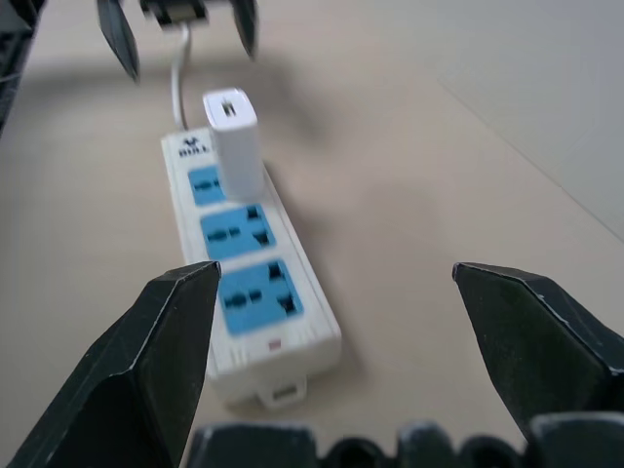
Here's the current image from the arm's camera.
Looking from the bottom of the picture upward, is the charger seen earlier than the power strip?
no
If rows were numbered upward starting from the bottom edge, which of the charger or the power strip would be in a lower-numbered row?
the power strip
